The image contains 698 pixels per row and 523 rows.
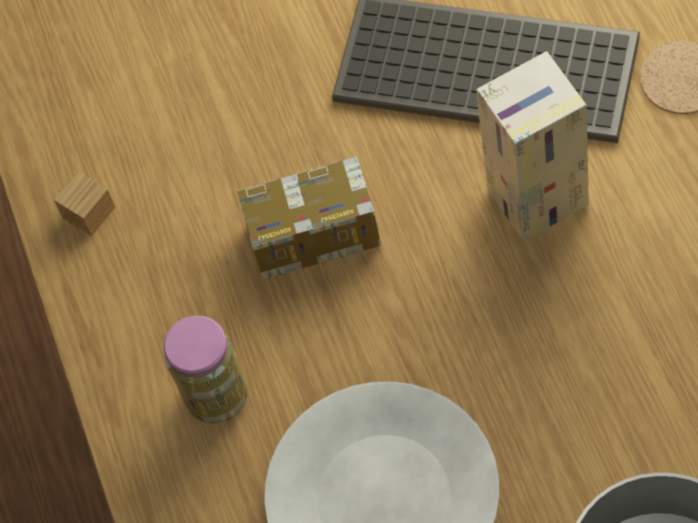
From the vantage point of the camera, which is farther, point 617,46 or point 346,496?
point 617,46

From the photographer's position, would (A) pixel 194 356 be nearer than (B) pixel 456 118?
Yes

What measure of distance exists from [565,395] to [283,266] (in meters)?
0.311

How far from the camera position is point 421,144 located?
7.044 feet

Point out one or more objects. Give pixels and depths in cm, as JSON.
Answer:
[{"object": "box", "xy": [535, 145], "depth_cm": 193.1}, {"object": "block", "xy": [85, 203], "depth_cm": 211.4}]

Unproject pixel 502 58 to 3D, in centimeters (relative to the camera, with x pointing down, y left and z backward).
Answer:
(-21.1, -15.9, -216.3)

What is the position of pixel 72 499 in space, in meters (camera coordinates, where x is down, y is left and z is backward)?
(0.329, 0.381, -2.871)

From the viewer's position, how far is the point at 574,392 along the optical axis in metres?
2.004

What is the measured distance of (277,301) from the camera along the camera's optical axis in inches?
82.05

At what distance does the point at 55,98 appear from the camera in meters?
2.223

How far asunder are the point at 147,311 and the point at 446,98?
1.240ft

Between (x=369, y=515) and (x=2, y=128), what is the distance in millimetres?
598

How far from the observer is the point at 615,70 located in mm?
2141

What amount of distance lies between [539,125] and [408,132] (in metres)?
0.266

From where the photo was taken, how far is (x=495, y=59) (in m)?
2.167

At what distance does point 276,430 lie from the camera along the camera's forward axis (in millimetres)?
2021

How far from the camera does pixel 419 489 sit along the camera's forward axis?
197.3 cm

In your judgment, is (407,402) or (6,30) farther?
(6,30)
